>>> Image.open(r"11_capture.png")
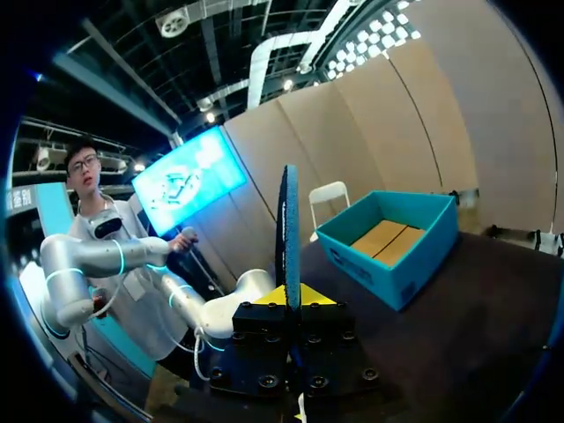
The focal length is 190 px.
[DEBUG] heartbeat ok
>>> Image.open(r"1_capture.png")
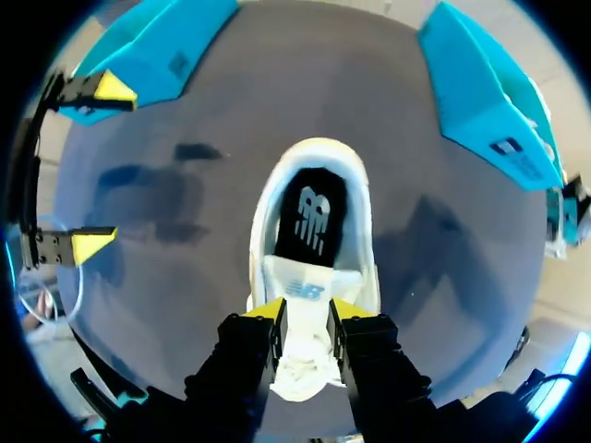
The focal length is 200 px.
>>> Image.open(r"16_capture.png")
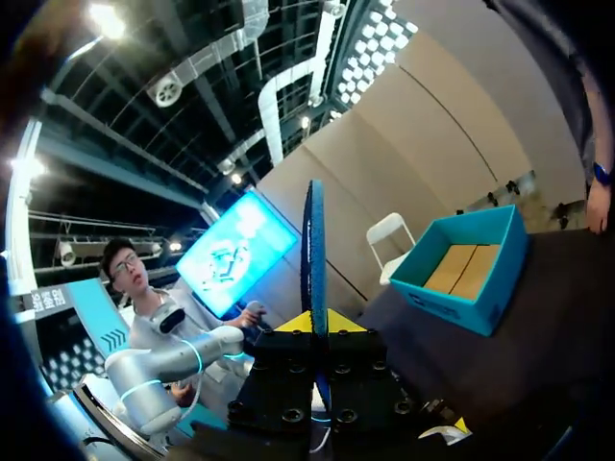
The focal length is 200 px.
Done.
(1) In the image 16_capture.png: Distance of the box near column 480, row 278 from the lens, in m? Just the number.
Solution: 0.44
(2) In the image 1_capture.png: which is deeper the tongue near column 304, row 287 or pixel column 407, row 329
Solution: pixel column 407, row 329
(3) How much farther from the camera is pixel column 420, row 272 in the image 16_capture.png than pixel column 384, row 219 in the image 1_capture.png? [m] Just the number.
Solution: 0.44
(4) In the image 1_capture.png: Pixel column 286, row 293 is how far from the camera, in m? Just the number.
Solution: 0.13
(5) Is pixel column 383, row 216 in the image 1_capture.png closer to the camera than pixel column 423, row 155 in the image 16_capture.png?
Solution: yes
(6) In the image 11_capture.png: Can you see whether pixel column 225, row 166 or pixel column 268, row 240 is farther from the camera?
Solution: pixel column 268, row 240
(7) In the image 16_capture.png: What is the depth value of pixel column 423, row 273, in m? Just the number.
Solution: 0.66
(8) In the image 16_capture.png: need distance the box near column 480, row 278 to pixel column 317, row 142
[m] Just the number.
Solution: 1.94
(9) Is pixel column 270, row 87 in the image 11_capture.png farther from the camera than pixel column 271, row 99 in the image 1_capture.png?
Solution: yes
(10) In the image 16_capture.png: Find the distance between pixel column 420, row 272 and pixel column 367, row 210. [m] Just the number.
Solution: 1.42
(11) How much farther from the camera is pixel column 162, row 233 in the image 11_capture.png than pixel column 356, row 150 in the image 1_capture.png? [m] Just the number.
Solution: 1.23
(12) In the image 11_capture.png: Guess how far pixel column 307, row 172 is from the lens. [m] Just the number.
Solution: 1.97
